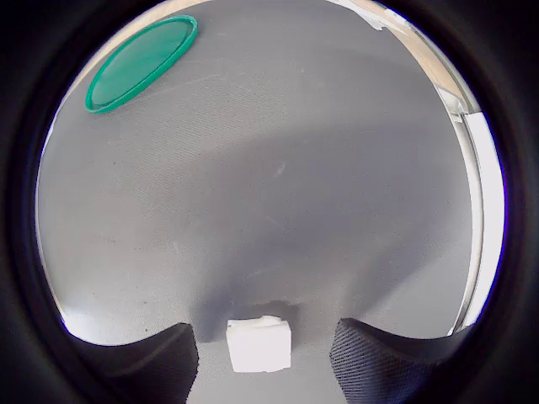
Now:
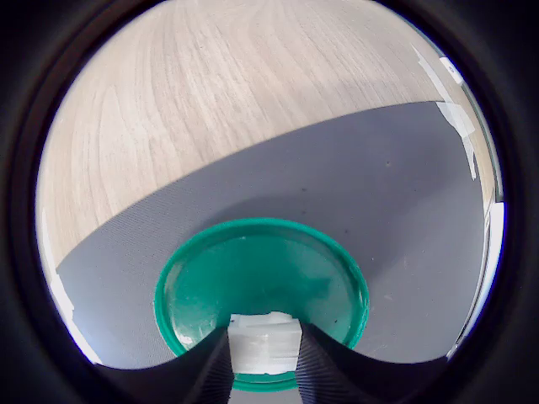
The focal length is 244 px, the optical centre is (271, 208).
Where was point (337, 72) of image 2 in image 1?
out of view
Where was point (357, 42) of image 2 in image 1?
out of view
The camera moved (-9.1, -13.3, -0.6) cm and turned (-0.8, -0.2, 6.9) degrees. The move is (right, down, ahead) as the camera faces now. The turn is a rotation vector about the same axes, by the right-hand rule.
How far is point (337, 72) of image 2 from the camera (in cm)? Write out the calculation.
In image 1: out of view, so can't triangulate
Depth by eye ≈ 8.8 cm
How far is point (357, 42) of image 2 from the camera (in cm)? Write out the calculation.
In image 1: out of view, so can't triangulate
Depth by eye ≈ 9.1 cm
